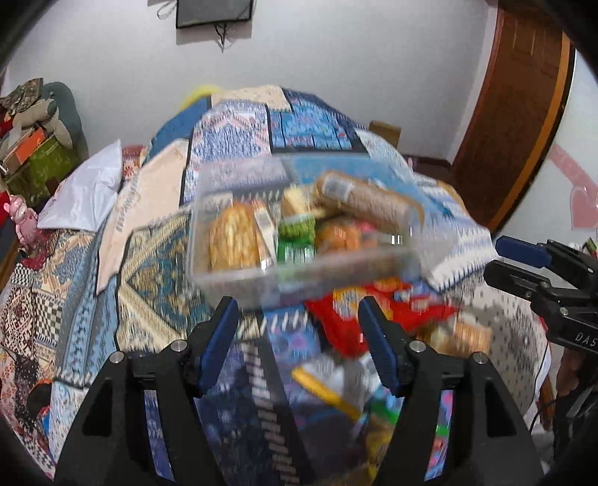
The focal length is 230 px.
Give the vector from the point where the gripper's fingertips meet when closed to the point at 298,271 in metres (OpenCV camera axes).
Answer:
(0.000, -0.013, 0.037)

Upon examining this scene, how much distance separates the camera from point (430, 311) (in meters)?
0.150

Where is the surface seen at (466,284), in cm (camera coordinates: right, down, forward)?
(21.5, 5.6, 23.6)

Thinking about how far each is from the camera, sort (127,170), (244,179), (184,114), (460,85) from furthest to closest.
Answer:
(460,85) > (127,170) > (184,114) > (244,179)

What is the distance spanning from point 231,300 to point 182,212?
0.232m

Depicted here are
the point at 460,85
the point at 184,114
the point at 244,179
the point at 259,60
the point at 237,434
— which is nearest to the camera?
the point at 237,434

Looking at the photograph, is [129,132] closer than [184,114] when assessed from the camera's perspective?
No

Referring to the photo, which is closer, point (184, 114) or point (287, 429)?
point (287, 429)

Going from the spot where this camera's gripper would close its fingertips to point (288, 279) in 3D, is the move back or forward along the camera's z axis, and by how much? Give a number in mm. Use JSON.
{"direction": "forward", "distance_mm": 43}

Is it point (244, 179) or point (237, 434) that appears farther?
point (244, 179)

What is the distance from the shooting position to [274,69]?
1.036 m

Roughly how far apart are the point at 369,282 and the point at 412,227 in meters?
0.068

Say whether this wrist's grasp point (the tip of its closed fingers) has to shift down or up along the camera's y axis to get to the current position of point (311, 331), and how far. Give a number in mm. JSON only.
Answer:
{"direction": "down", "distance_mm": 46}

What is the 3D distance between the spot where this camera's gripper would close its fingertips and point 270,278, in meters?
0.043

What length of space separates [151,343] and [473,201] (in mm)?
2291

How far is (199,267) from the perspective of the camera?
16.4 cm

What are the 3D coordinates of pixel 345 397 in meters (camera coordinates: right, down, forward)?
(0.035, 0.118, 0.143)

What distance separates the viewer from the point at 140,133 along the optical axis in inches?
41.64

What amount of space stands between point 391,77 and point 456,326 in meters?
1.626

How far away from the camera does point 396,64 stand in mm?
1091

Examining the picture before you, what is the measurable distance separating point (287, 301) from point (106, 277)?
249 mm

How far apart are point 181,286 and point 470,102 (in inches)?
93.12

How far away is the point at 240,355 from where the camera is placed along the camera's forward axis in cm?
17.3

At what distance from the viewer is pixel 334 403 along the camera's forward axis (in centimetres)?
14.4

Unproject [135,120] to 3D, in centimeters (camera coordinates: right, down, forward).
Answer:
(-99.5, -73.4, 97.8)

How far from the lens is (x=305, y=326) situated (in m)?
0.199

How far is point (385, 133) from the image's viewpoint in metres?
1.201
